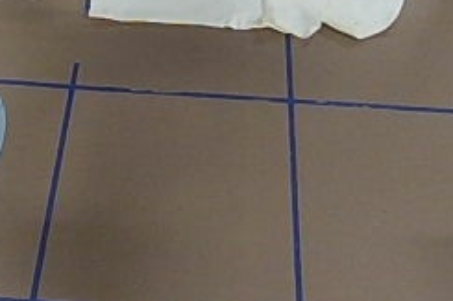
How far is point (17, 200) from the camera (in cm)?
111.7
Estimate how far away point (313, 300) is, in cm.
102.6
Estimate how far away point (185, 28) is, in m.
1.336
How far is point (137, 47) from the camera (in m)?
1.310
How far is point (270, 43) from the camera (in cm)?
131.8
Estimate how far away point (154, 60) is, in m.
1.288
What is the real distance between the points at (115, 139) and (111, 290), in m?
0.273
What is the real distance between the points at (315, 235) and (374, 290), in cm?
12.0
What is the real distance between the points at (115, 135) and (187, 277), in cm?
28.5
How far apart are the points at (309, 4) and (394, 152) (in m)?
0.346
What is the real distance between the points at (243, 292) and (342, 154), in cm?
31.1
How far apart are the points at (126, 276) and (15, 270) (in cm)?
17.1
